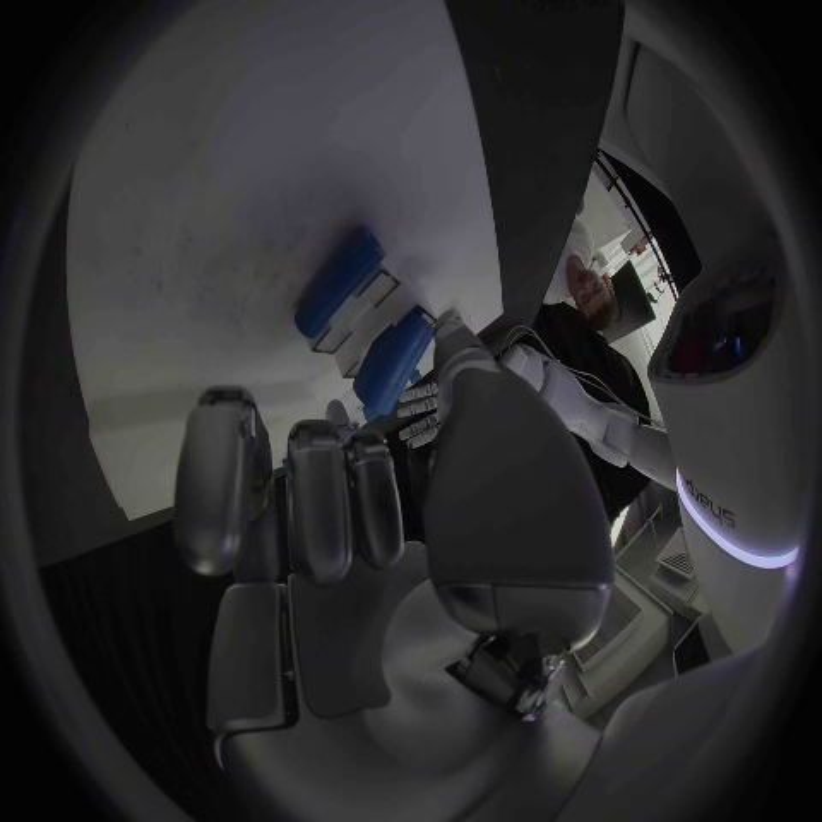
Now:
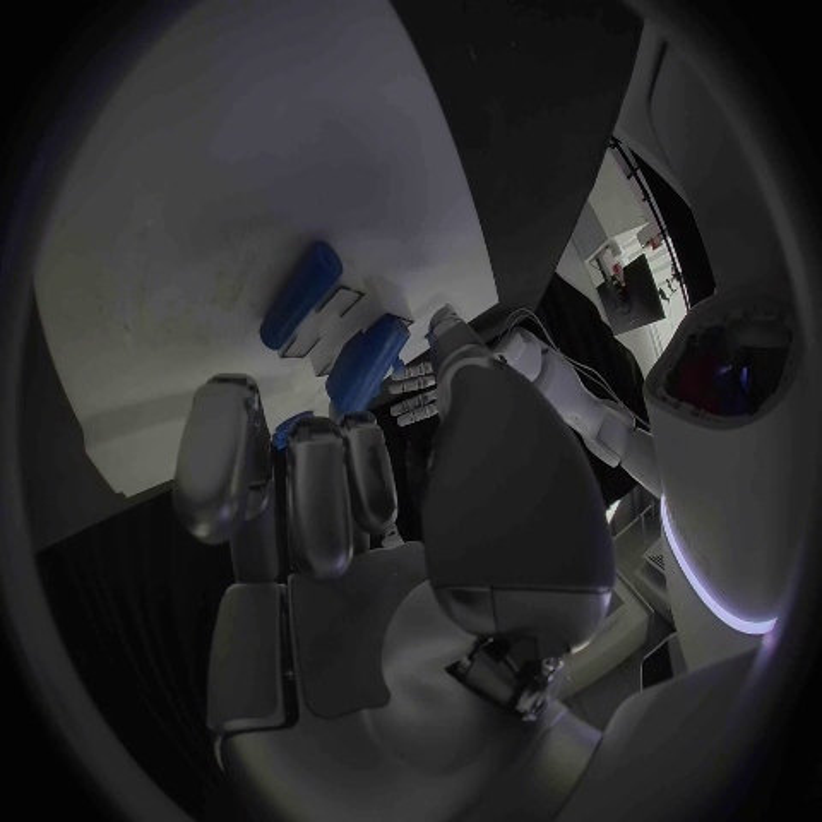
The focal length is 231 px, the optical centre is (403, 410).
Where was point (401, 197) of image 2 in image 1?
[434, 192]
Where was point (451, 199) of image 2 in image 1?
[473, 199]
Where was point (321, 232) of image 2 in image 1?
[365, 216]
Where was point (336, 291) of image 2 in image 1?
[376, 276]
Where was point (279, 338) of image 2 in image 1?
[315, 327]
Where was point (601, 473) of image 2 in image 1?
[607, 478]
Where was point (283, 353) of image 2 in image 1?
[315, 346]
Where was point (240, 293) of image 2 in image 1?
[282, 271]
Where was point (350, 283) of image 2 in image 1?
[389, 268]
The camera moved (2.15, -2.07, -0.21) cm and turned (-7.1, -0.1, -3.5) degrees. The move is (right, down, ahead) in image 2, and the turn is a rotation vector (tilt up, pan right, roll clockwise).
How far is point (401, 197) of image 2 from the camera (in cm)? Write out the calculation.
In image 1: (434, 192)
Lens distortion: too large to triangulate
Depth by eye ≈ 8.3 cm
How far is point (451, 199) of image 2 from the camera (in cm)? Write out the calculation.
In image 1: (473, 199)
Lens distortion: too large to triangulate
Depth by eye ≈ 9.5 cm
